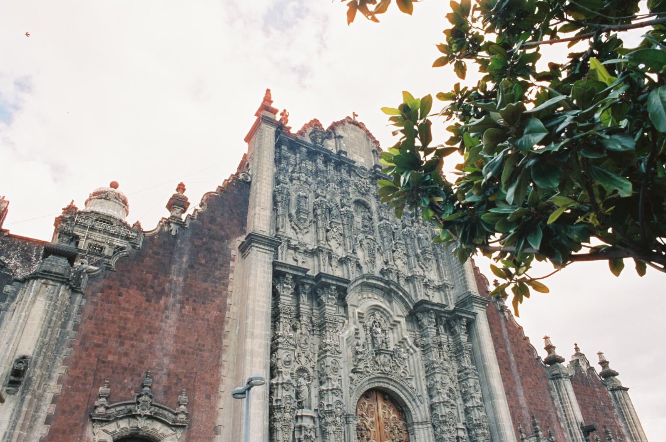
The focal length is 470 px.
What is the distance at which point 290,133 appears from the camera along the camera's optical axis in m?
18.7

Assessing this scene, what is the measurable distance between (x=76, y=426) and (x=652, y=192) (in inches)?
459

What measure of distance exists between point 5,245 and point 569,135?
1413cm

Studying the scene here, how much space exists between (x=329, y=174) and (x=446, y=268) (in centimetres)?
646

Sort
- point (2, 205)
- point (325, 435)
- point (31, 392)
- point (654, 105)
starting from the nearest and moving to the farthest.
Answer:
1. point (654, 105)
2. point (31, 392)
3. point (325, 435)
4. point (2, 205)

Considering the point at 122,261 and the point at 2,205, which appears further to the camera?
the point at 2,205

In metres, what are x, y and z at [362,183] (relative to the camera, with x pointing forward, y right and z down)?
(19.80, 1.23, -1.55)

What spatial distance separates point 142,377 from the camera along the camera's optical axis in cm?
1168

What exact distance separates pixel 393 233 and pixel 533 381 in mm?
8511

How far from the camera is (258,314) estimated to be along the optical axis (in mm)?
13305

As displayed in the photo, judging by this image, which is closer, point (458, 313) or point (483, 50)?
point (483, 50)

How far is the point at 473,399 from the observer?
16.5 meters

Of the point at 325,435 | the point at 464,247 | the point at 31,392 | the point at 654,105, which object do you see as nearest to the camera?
the point at 654,105

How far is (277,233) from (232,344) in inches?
165

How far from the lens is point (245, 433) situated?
369 inches

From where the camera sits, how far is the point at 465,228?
6645 mm

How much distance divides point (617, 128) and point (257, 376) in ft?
24.8

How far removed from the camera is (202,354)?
12750 millimetres

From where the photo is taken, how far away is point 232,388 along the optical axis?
12.7 metres

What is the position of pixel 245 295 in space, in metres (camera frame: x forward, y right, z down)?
(13.70, -2.53, 2.18)

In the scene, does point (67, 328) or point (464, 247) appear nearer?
point (464, 247)

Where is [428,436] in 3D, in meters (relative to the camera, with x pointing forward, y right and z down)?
(15.16, 3.06, 6.93)

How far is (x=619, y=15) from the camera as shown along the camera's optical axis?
19.4 feet
